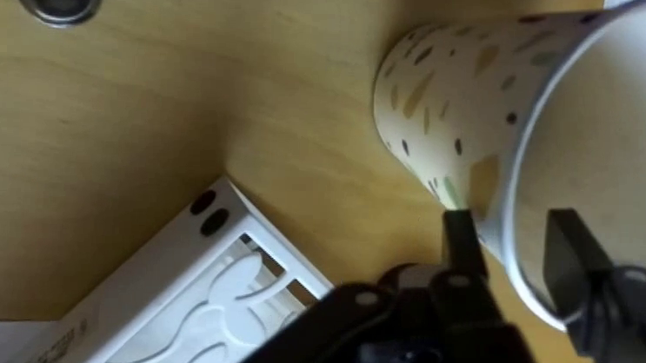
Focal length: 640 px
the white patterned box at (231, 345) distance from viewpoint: 221 mm
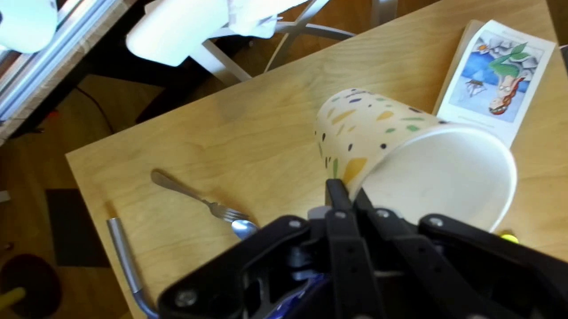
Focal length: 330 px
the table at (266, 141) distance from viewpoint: 601 mm
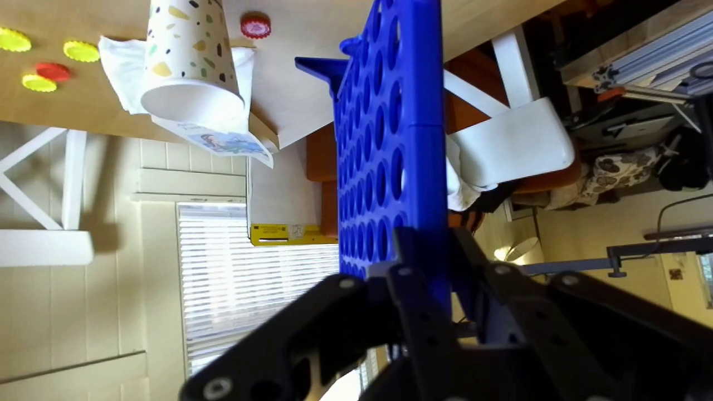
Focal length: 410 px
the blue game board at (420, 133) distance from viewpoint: 154 mm
